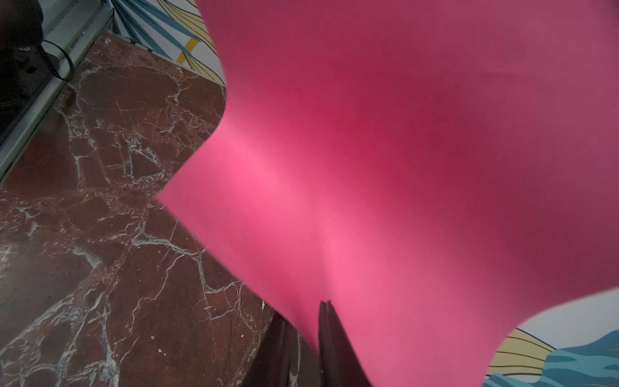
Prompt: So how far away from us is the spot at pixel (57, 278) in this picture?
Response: 8.8 inches.

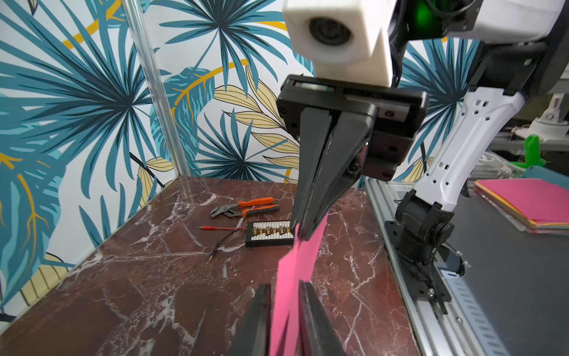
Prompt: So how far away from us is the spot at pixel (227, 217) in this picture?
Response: 23.1 inches.

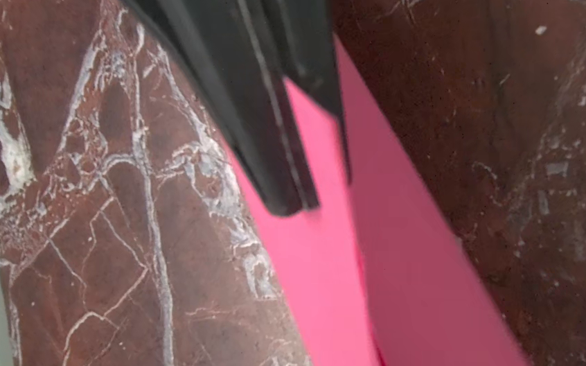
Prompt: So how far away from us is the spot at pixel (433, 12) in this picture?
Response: 6.5 inches.

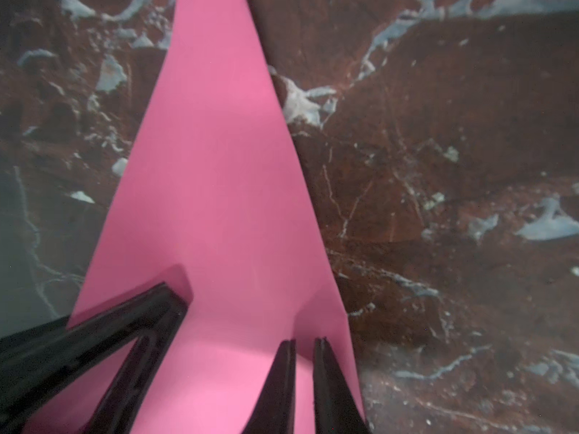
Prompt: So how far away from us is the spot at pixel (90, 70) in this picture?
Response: 3.8 inches.

